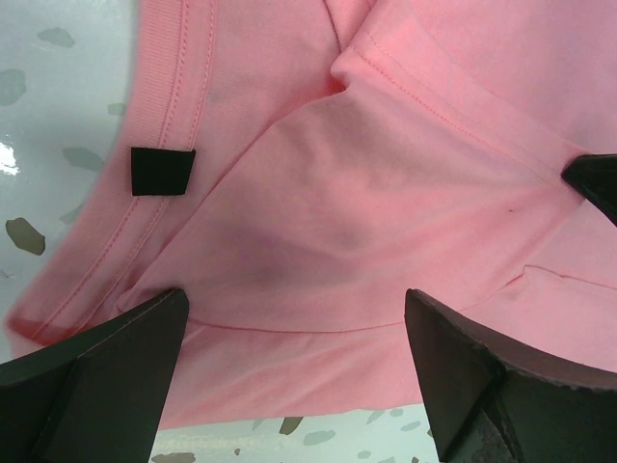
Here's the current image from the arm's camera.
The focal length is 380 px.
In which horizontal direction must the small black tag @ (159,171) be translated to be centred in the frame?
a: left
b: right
b
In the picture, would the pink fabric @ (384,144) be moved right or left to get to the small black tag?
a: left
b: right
a
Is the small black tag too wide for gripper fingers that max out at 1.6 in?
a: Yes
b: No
b
